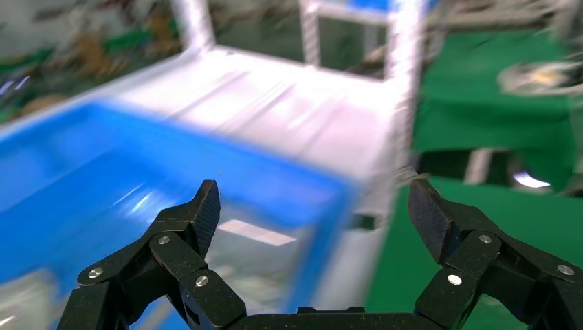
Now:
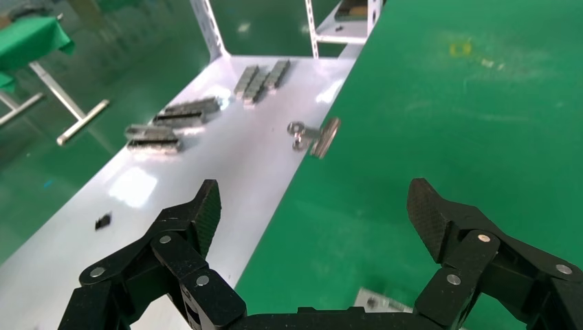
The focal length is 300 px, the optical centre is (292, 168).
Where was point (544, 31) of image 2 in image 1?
hidden
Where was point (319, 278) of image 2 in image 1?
out of view
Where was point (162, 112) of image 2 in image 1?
hidden
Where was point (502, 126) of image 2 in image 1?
out of view
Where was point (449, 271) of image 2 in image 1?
on the gripper
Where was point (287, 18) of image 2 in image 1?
hidden
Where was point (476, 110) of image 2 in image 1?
out of view
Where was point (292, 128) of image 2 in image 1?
out of view
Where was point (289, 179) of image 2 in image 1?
out of view
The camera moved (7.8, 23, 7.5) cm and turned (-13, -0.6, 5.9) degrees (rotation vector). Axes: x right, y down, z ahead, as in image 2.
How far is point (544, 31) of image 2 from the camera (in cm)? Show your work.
In image 1: hidden, so can't triangulate
Estimated depth ≈ 45.6 cm
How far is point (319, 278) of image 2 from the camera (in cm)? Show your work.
In image 1: out of view, so can't triangulate
Estimated depth ≈ 26.2 cm
